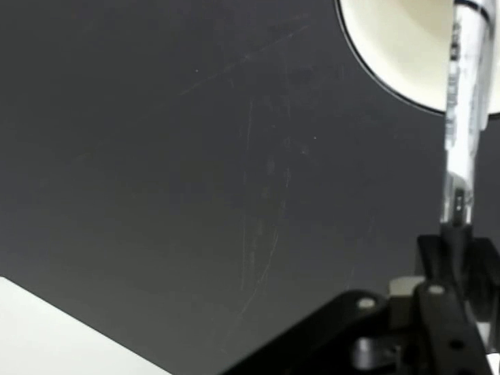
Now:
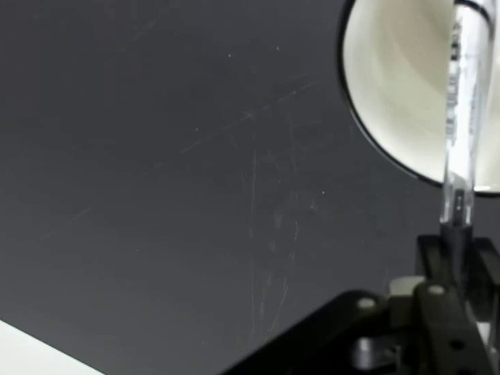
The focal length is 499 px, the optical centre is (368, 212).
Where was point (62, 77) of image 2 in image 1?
[69, 14]
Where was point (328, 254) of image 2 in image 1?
[318, 203]
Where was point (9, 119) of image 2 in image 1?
[15, 57]
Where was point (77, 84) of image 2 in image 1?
[84, 22]
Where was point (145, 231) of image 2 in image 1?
[142, 177]
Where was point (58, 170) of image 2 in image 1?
[60, 112]
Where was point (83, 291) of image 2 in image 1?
[78, 240]
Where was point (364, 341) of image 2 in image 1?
on the gripper
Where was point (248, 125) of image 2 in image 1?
[246, 67]
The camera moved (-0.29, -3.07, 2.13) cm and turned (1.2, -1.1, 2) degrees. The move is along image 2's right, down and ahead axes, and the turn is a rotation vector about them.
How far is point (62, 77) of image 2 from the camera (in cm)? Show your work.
Match in image 1: (69, 14)
Lens distortion: small
With the camera's turn undone = (69, 14) rotated by (-1.2, 1.1, -2) degrees = (78, 38)
Parallax in y = 38 - 77 = -39 px
Pixels from centre = 38 - 212 = -174 px
Depth = (focal length · move down - pixels from centre · move ahead) / parallax = (499 · (-3.07) - (-174) · 2.13) / (-39) = (-1531.93 - (-370.62)) / (-39) = -1161.31 / (-39) = 29.8 cm
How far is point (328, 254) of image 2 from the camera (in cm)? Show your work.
Match in image 1: (318, 203)
Lens distortion: small
With the camera's turn undone = (318, 203) rotated by (-1.2, 1.1, -2) degrees = (328, 215)
Parallax in y = 215 - 254 = -39 px
Pixels from centre = 215 - 212 = 3 px
Depth = (focal length · move down - pixels from centre · move ahead) / parallax = (499 · (-3.07) - 3 · 2.13) / (-39) = (-1531.93 - 6.39) / (-39) = -1538.32 / (-39) = 39.4 cm
